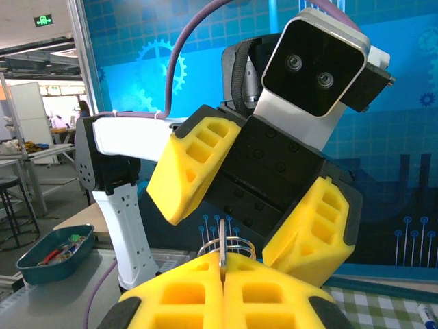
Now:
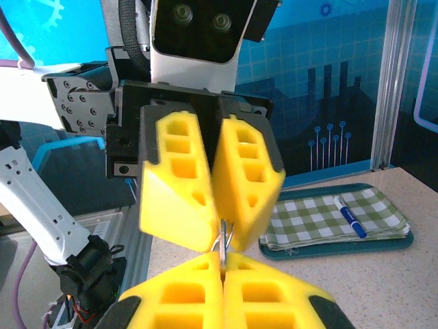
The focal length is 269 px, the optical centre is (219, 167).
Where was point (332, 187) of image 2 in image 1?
[420, 292]
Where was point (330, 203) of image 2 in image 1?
[413, 312]
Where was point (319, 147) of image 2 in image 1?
[409, 240]
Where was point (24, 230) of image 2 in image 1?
[111, 249]
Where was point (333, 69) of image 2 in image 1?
[432, 159]
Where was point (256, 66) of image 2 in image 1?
[343, 145]
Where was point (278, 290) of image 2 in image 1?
on the gripper
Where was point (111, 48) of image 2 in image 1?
moved
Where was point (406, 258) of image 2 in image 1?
out of view
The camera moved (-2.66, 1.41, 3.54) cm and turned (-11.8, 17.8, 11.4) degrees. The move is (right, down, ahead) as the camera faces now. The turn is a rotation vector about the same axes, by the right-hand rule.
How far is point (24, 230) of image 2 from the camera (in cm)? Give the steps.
Same point in image 1: (111, 249)
Lens distortion: small
Without the rotation = (111, 249) rotated by (11.8, -17.8, -11.4) degrees = (23, 232)
Disparity in y = 232 - 230 = 2 px, too small to triangulate
Depth by eye ≈ 78.8 cm
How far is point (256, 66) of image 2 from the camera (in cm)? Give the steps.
Same point in image 1: (343, 145)
Lens distortion: small
Without the rotation = (343, 145) rotated by (11.8, -17.8, -11.4) degrees = (244, 76)
Disparity in x = 244 - 256 = -12 px
Pixels from centre = 244 - 219 = 25 px
Depth = (focal length * move right - pixels from centre * move ahead) / disparity = (269 * (-2.66) - 25 * 3.54) / (-12) = (-715.54 - 88.5) / (-12) = -804.04 / (-12) = 67.0 cm
